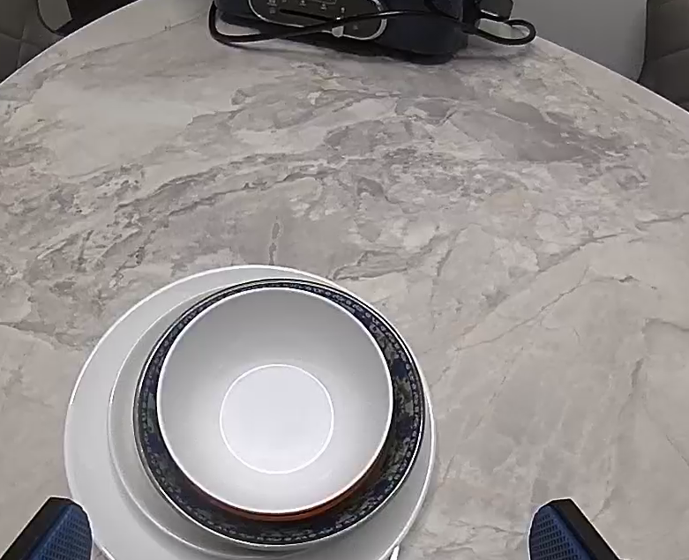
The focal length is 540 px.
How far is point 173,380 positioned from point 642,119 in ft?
1.957

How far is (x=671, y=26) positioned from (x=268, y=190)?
0.820 metres

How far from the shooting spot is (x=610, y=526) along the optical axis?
0.298 metres

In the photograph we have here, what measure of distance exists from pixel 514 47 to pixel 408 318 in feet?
1.452

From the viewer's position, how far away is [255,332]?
275mm

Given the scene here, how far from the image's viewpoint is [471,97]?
1.777 ft

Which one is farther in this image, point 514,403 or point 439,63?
point 439,63

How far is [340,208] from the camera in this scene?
43.3 cm

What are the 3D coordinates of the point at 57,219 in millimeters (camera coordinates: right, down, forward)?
(-240, -58, 414)

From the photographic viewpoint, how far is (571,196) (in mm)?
467

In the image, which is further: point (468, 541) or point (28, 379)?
point (28, 379)

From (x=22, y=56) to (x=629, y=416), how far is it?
3.781 ft

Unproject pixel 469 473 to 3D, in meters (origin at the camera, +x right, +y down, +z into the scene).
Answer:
(0.079, 0.117, 0.316)

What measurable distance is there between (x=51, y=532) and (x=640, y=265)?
0.470 metres

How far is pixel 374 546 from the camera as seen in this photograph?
0.266m

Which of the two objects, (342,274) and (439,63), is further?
(439,63)

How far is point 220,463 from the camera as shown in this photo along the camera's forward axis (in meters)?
0.249

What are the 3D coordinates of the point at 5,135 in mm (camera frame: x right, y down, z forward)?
(-351, -165, 481)

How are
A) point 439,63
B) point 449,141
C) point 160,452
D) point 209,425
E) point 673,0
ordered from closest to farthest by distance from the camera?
point 160,452
point 209,425
point 449,141
point 439,63
point 673,0

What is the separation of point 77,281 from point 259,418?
20.6 centimetres

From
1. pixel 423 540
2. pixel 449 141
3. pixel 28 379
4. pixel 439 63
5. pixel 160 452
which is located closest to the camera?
pixel 160 452

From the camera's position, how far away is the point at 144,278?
384 mm

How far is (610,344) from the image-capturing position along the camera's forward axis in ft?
1.242
